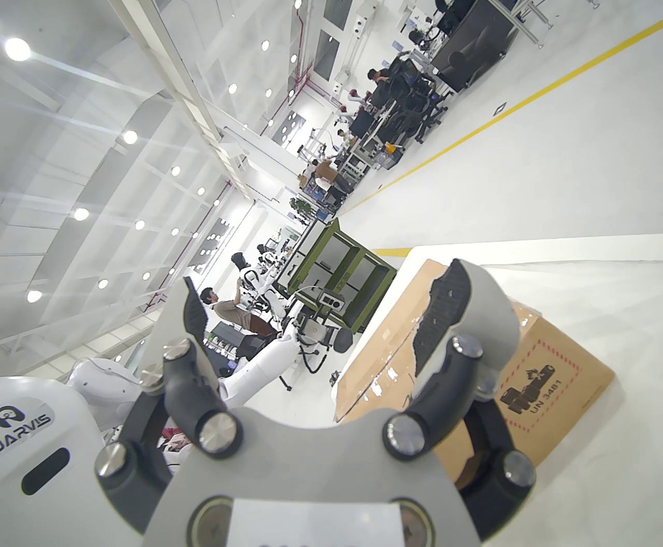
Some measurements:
is the spot at pixel (516, 166) behind the spot at pixel (269, 128) depth-wise
Reply YES or NO. Answer: NO.
is the spot at pixel (447, 260) behind the spot at pixel (471, 401) depth-wise
Reply YES or NO. Answer: YES.
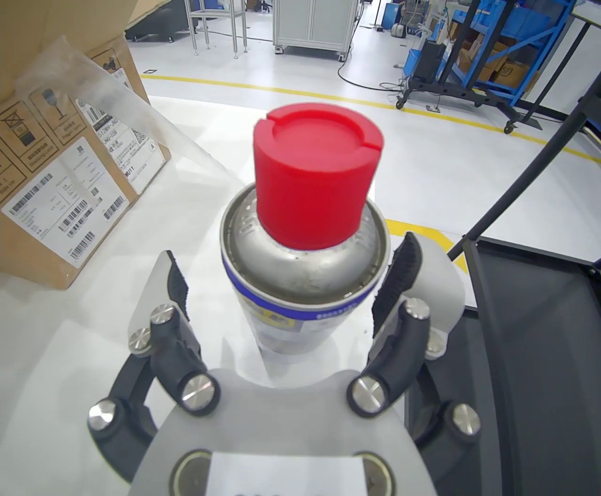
is the counter seen at (70, 338) behind the red cap seen at (316, 174) depth-wise
Reply YES or NO. Answer: YES.
is the can seen at (281, 268) behind the spot at pixel (53, 154) depth-wise
Reply YES or NO. Answer: NO.
